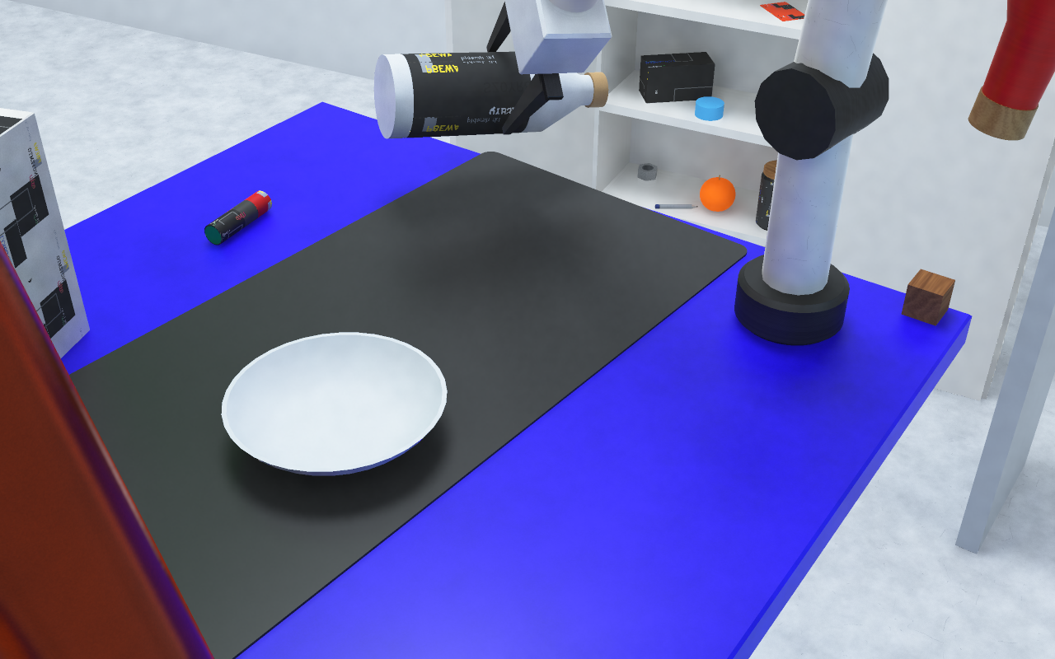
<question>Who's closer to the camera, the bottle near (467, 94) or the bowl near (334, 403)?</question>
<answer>The bowl.</answer>
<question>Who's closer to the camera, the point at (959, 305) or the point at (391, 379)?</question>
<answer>The point at (391, 379).</answer>
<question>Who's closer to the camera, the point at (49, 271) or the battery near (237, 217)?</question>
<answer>The point at (49, 271).</answer>
